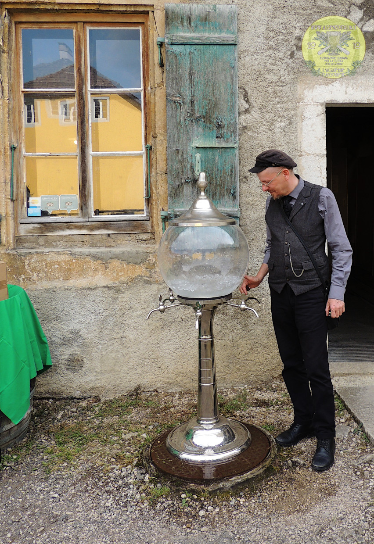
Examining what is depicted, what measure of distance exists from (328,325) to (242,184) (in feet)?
4.86

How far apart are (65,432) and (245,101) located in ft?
9.43

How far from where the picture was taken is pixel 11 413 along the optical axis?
279 centimetres

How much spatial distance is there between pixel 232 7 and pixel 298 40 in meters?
0.59

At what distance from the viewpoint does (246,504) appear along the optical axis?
2.30 m

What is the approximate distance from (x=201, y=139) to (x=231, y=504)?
98.7 inches

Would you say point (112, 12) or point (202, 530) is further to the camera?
point (112, 12)

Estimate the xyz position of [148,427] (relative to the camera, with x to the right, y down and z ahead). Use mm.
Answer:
(-276, 1109, 3137)

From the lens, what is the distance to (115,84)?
365 cm

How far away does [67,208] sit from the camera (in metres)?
3.70

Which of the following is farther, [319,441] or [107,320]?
[107,320]

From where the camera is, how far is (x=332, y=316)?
2.53 metres

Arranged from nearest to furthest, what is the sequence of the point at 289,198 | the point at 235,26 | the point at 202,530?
the point at 202,530
the point at 289,198
the point at 235,26

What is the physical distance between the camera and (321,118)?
11.7 feet

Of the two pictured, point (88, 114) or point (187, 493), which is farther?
point (88, 114)

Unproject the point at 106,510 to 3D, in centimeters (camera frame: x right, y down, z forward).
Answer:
(-42, 125, 232)

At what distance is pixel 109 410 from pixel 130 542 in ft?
4.65

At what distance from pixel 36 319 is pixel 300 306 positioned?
1.92 meters

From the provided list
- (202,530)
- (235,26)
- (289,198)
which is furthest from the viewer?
(235,26)

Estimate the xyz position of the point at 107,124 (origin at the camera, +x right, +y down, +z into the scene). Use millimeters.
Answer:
(-661, -1228, 3682)

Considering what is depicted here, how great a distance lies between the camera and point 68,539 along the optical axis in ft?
6.98

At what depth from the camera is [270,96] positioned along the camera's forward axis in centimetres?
357

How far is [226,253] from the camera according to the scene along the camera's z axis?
2.50m
